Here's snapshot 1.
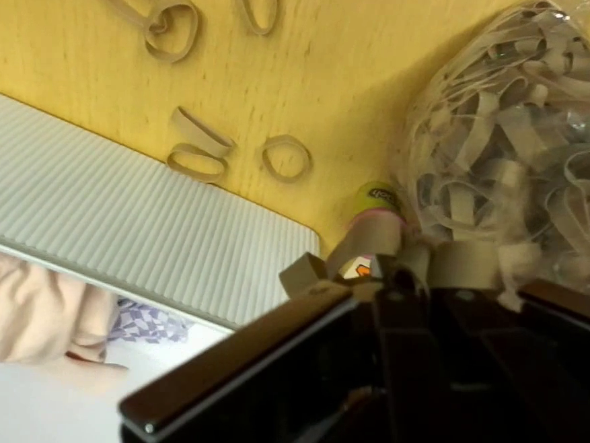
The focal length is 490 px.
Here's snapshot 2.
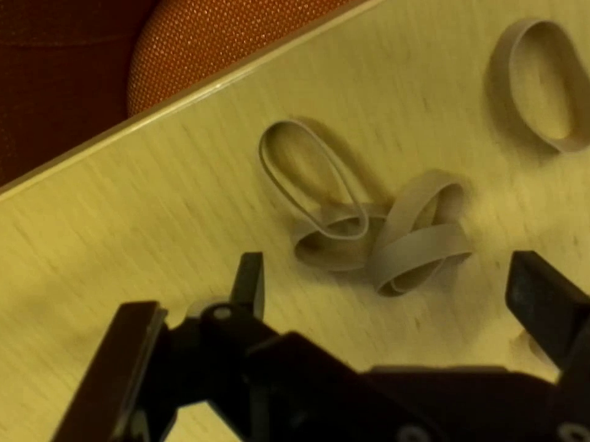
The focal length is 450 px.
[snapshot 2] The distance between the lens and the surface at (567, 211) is 7.4 inches.
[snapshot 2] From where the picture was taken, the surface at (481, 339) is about 8.7 inches away.
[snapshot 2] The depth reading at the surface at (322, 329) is 8.7 inches.
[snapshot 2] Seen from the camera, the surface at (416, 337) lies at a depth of 8.7 inches.
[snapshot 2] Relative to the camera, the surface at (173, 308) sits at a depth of 8.5 inches.
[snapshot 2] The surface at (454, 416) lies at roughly 3.2 inches from the camera.
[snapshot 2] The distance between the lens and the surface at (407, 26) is 6.1 inches.
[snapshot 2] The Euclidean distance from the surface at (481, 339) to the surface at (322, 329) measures 3.1 inches.
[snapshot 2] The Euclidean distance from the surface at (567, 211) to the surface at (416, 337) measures 3.5 inches.
